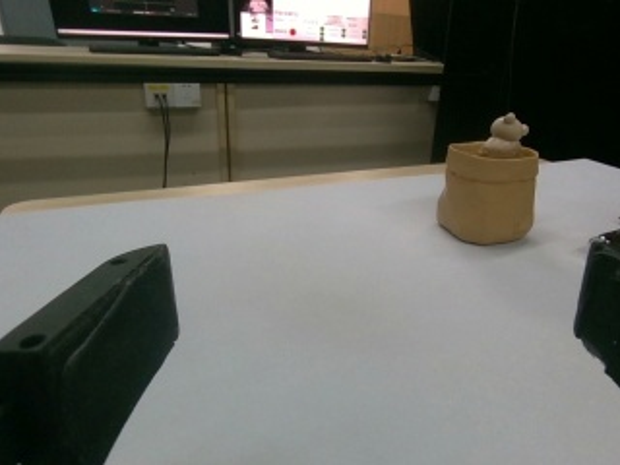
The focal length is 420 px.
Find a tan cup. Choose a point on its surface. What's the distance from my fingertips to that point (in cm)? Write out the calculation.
Where the fingertips would meet: pixel (369, 260), depth: about 11.4 cm
Tan cup: pixel (487, 192), depth: about 34.7 cm
Forward = object depth - fingertip depth = 34.7 - 11.4 = 23.3 cm
Right of the fingertips: about 11.7 cm
Down from the fingertips: about -4.1 cm
Total distance = sqrt(forward^2 + right^2 + down^2) = sqrt(23.3^2 + 11.7^2 + (-4.1)^2) = 26.4 cm
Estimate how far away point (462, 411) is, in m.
0.203
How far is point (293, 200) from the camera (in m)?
0.441
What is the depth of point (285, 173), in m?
1.652
